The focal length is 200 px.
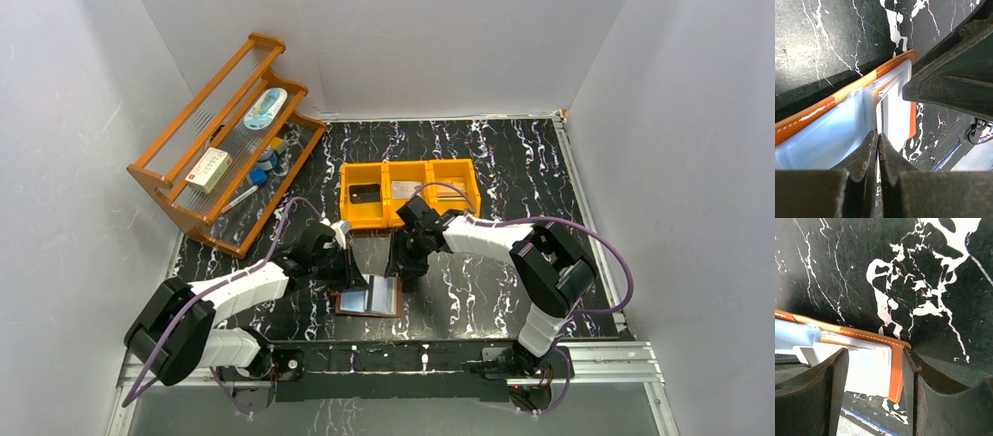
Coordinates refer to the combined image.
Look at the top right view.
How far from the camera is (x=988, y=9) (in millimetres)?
148

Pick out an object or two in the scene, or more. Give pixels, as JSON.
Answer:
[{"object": "slick clear pocket", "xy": [823, 136]}]

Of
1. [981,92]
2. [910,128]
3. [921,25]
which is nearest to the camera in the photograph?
[981,92]

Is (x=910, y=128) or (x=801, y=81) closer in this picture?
(x=801, y=81)

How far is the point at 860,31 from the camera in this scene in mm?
140

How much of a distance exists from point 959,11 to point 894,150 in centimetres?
18.8

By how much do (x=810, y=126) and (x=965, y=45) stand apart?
4.22 inches

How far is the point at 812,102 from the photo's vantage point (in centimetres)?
13.4

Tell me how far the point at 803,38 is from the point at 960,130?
320 millimetres

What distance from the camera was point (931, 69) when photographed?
13.6 cm

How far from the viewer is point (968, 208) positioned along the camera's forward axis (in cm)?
2.9

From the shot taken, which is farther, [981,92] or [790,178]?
[981,92]

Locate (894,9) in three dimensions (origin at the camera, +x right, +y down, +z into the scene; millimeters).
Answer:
(8, -78, 154)

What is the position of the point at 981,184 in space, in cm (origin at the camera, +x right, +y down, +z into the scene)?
(1.6, 1.2, 3.2)

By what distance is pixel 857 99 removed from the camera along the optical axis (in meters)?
0.146

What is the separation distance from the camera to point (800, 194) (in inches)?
1.20

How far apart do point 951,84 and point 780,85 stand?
111 mm

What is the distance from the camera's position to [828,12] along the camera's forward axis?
11.9cm
